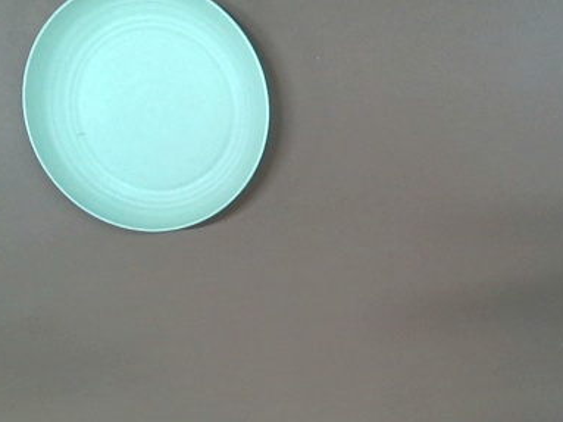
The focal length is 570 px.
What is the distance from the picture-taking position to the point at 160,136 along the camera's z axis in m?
0.556

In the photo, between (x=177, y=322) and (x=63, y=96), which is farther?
(x=177, y=322)

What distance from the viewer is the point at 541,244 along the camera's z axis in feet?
1.802

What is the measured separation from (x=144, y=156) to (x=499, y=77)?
0.343m

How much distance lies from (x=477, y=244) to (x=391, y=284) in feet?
0.306

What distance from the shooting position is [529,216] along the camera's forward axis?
545 millimetres

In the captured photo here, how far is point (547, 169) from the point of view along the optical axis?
1.762 ft

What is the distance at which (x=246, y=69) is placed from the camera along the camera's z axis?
0.534m

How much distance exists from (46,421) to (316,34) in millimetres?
497

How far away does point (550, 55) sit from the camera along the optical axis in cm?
52.0

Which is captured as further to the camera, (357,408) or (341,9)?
(357,408)

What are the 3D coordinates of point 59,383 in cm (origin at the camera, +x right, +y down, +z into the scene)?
(-23.8, 18.6, 61.3)

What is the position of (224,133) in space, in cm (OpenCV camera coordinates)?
(-5.3, -7.3, 54.9)

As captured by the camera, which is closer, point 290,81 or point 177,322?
point 290,81

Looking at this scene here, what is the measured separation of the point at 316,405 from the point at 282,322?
100mm

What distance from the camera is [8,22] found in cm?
55.5

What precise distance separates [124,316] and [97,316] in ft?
0.092

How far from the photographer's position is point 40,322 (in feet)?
1.980

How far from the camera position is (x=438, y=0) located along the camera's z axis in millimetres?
521

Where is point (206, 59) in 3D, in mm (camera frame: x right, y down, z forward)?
(-68, -139, 541)

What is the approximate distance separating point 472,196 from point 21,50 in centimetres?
45.1
